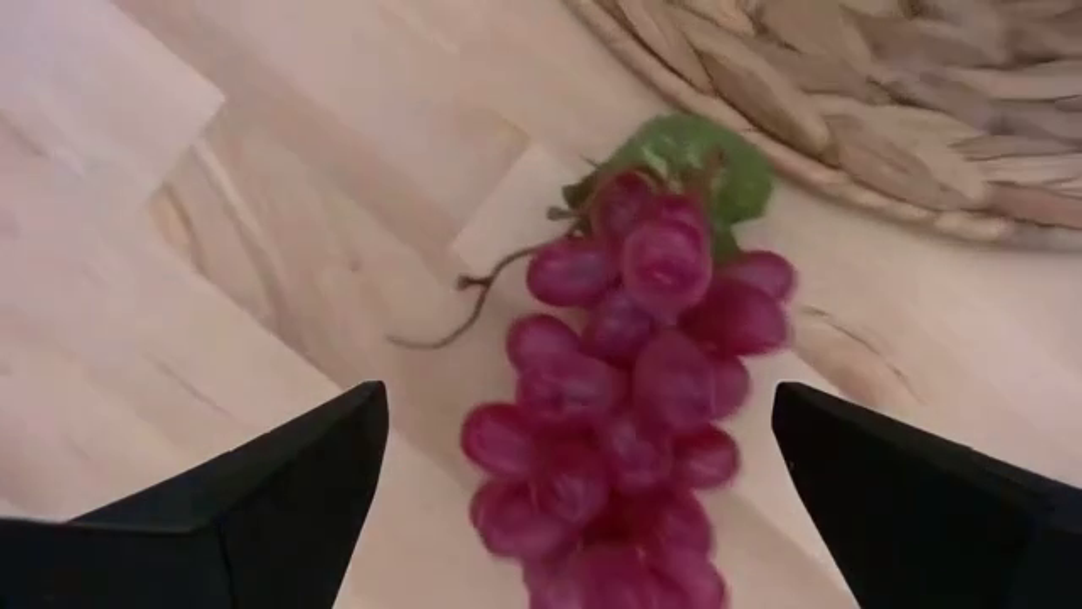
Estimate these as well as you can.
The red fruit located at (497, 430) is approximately 17mm in width.
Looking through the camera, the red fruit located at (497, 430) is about 122mm away.
